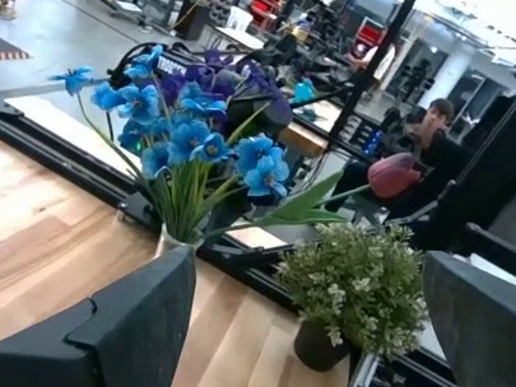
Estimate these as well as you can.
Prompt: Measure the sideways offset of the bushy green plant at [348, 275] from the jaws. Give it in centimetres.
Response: right by 7.4

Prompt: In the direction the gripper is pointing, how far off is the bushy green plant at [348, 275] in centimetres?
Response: 33.4

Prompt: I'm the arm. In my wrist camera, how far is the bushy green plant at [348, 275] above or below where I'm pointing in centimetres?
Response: down by 19.9

